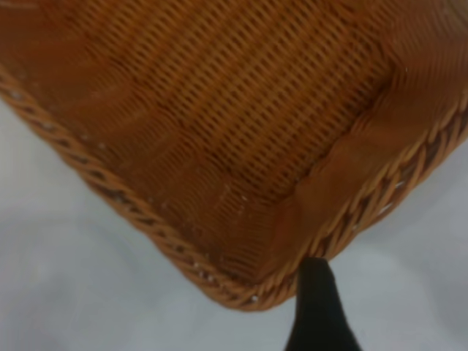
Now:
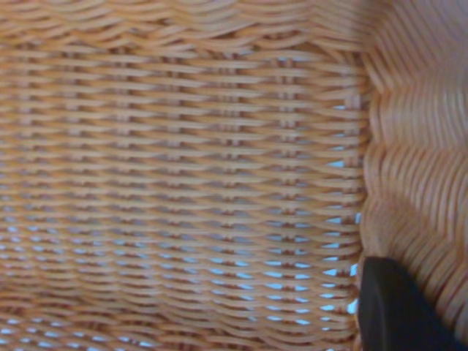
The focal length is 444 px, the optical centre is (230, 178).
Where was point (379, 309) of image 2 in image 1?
on the gripper
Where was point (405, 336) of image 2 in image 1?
on the gripper
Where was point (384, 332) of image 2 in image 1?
on the gripper
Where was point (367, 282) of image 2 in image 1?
on the gripper
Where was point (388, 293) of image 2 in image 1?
on the gripper
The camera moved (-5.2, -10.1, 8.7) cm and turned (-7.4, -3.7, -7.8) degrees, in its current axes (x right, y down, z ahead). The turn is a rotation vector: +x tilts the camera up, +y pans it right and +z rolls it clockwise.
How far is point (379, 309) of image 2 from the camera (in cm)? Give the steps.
Same point in image 1: it moves with the camera, so can't triangulate
Estimated depth ≈ 9.8 cm
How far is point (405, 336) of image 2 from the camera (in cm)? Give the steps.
Same point in image 1: it moves with the camera, so can't triangulate
Estimated depth ≈ 8.7 cm
